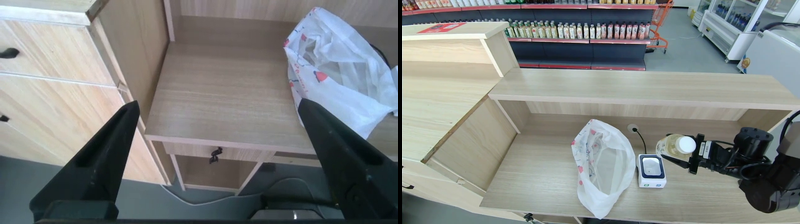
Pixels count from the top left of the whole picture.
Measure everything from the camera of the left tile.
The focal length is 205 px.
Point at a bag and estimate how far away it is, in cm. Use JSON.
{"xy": [336, 68], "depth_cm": 53.8}
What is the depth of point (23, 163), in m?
1.141
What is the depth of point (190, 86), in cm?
50.7
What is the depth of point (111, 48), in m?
0.320
